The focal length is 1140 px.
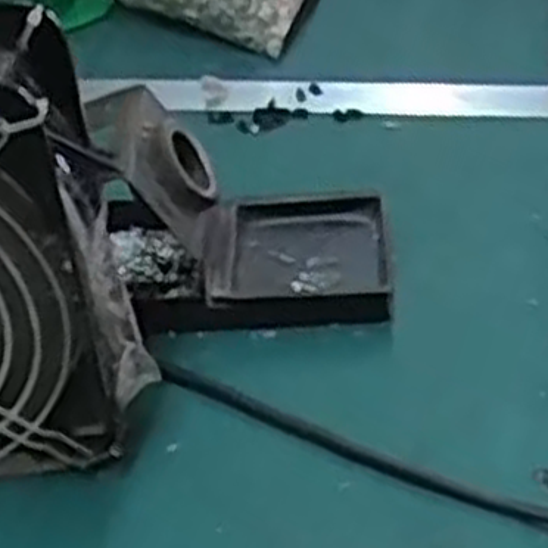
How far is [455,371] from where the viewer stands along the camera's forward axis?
417 millimetres

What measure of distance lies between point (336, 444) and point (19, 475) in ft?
0.353

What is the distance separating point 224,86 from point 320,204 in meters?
0.127

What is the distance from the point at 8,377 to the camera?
1.163 ft

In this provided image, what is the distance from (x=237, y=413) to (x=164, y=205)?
8.0cm

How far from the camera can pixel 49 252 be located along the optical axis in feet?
1.080

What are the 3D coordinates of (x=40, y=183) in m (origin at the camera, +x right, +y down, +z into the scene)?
(-0.066, -0.025, 0.319)

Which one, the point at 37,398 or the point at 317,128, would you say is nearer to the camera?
the point at 37,398

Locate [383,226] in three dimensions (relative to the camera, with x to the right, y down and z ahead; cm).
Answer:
(4.6, -2.0, 47.3)

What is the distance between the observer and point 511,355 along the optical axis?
42.0 centimetres

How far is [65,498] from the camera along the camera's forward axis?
0.379 metres

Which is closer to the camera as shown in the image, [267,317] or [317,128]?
[267,317]

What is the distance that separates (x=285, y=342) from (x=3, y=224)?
0.465ft

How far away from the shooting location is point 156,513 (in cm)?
37.2

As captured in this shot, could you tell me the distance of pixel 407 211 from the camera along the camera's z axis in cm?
48.3

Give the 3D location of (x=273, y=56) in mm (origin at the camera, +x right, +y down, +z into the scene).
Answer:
(0, -116, 607)

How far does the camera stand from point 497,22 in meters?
0.639

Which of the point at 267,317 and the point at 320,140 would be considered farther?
the point at 320,140

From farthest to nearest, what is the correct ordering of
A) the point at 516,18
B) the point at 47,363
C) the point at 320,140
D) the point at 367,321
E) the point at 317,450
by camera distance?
1. the point at 516,18
2. the point at 320,140
3. the point at 367,321
4. the point at 317,450
5. the point at 47,363

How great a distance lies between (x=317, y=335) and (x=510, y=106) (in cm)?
18.7

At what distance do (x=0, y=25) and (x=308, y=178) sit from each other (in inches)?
8.11

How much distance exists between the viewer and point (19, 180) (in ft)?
1.042

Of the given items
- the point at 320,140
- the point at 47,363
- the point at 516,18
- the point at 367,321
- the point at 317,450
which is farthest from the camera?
the point at 516,18
